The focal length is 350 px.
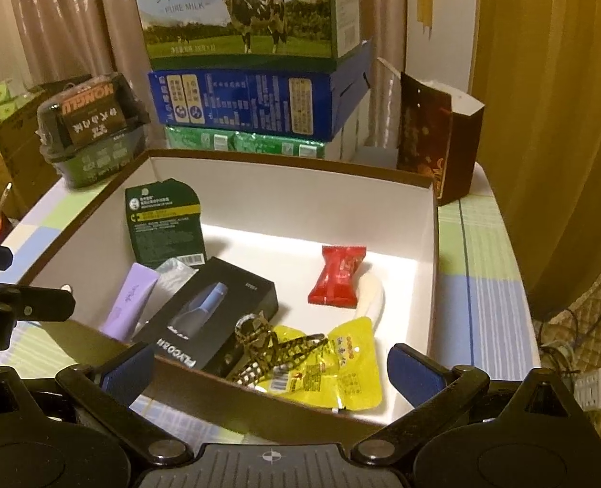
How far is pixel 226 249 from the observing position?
1.414ft

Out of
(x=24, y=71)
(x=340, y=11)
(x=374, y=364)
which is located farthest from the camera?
(x=24, y=71)

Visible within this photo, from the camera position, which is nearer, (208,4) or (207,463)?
(207,463)

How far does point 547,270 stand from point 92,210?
2.973 ft

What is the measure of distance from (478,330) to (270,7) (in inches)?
15.92

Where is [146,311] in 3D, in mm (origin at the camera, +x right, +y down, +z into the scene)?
(-156, 68, 335)

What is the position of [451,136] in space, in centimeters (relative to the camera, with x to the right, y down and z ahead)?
(19.1, -13.5, 40.6)

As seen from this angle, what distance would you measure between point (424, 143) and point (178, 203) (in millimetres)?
320

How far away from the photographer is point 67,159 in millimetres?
495

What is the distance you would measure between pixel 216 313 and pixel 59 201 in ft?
1.481

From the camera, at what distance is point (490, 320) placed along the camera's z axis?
0.340 m

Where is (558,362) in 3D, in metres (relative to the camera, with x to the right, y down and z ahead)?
(0.553, 0.239, 0.581)

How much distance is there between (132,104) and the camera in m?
0.542

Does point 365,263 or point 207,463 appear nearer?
point 207,463

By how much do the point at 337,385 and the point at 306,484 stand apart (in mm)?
252

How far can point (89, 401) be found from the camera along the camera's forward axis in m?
0.065

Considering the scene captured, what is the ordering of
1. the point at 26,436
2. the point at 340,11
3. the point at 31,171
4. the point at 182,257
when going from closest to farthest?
the point at 26,436 < the point at 340,11 < the point at 182,257 < the point at 31,171

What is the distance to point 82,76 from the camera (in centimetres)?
132.0

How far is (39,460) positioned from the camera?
1.59 inches

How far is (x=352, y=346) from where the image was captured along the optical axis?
297 mm

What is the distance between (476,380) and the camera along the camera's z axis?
81mm

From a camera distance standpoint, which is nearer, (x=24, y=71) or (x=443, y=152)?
(x=443, y=152)

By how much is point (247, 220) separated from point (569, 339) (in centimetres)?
75.9
